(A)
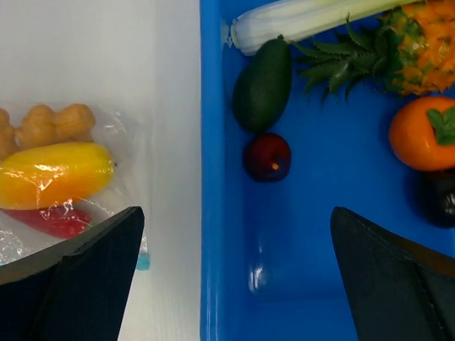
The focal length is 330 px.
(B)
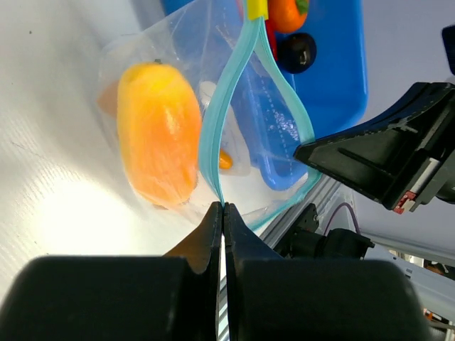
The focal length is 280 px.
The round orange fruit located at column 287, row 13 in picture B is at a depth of 411 millimetres.
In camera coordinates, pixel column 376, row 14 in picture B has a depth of 530 millimetres.
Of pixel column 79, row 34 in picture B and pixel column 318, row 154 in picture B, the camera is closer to pixel column 318, row 154 in picture B.
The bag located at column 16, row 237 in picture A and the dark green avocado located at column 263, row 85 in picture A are 310 millimetres apart.
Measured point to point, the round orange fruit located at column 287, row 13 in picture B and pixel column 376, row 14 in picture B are 240 millimetres apart.
